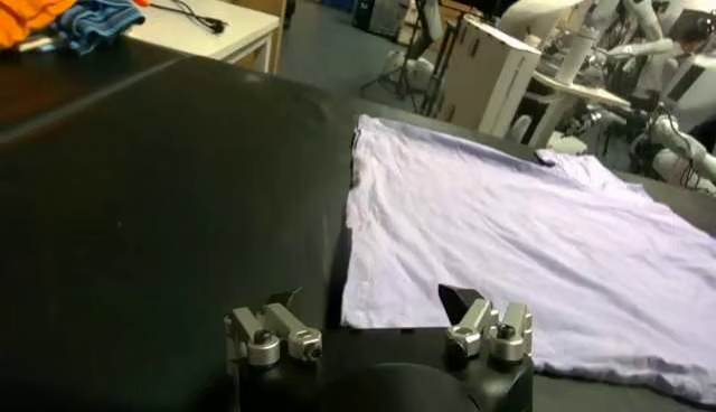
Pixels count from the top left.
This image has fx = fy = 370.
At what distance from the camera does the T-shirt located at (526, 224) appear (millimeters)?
about 440 mm
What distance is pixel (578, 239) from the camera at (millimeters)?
about 444 mm
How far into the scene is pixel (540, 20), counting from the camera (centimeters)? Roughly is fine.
about 217 cm
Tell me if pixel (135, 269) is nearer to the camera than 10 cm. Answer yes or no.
no
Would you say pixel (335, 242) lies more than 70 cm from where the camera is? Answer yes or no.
no
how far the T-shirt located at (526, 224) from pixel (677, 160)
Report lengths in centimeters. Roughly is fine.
about 177 cm
